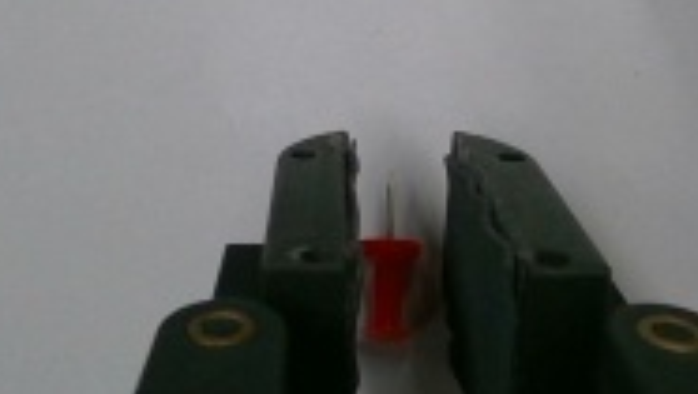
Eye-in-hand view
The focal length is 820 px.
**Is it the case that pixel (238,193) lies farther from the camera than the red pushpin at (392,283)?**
yes

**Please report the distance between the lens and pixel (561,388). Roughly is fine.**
3 inches

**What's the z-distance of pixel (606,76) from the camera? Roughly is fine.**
5 inches

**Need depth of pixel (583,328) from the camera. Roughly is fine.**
3 inches

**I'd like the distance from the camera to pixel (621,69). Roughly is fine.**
5 inches

